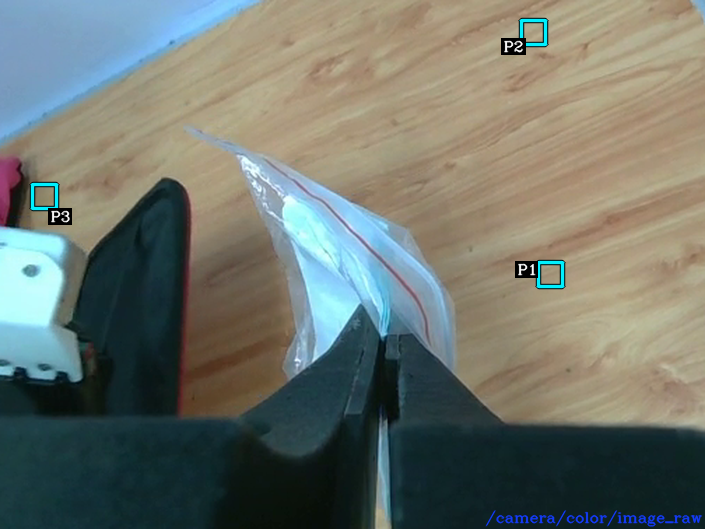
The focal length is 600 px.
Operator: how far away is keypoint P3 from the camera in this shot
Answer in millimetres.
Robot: 830
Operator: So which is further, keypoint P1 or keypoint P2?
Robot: keypoint P2
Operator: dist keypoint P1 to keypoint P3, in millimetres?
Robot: 670
